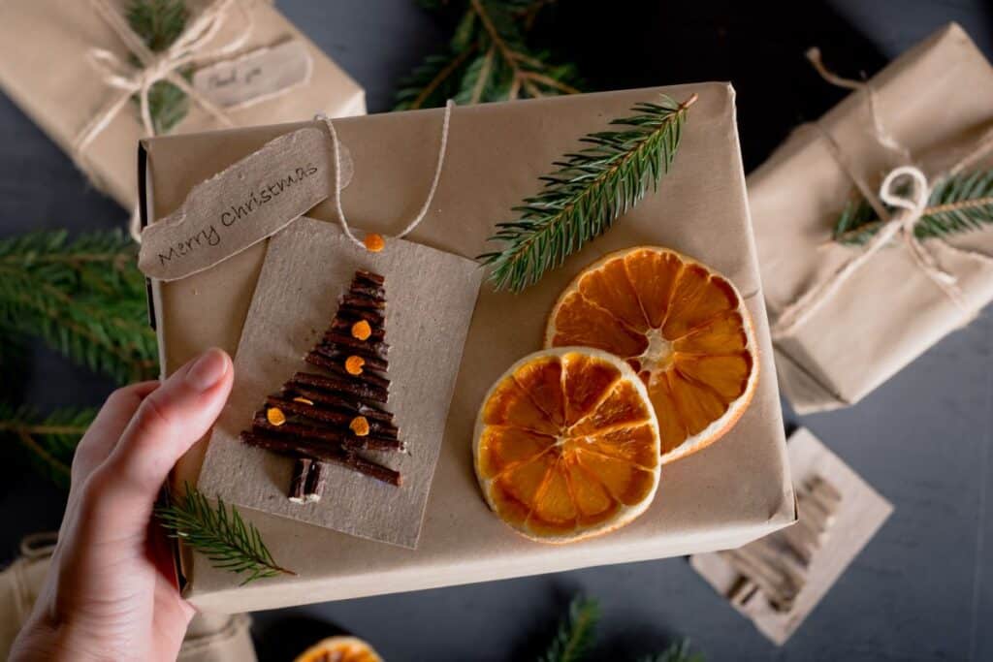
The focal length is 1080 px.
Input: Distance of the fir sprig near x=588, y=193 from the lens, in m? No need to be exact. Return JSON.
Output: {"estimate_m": 0.35}
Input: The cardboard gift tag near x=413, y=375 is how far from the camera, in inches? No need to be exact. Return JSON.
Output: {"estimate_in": 15}
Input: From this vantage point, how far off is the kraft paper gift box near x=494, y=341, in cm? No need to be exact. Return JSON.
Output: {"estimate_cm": 37}
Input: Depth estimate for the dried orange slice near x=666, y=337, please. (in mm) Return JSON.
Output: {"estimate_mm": 356}
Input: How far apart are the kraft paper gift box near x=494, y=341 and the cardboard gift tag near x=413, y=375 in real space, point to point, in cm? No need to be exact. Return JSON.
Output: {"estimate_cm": 3}
